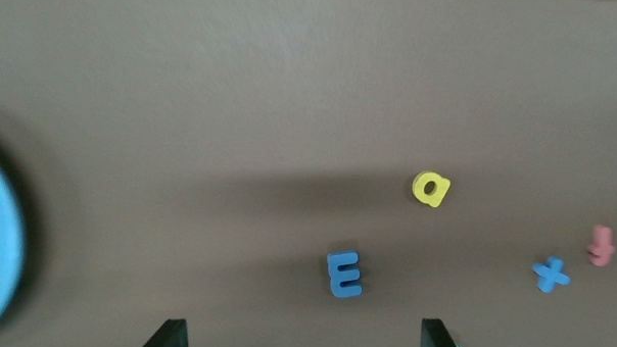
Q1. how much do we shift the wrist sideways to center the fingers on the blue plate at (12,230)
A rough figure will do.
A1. Probably 21 cm to the left.

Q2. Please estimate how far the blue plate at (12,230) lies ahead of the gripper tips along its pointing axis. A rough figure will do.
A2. Around 11 cm forward.

